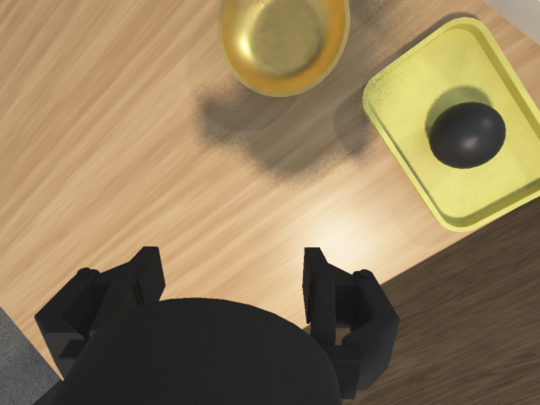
Along the viewing direction, how far away is the tray at (442, 84)?

approximately 22.2 centimetres

i need the depth for the bowl at (283, 42)

approximately 23.8 centimetres

I'd like the distance from the camera to the ball at (467, 135).

approximately 18.9 centimetres

Find the distance between the surface at (373, 57) and the camera.

approximately 23.1 centimetres

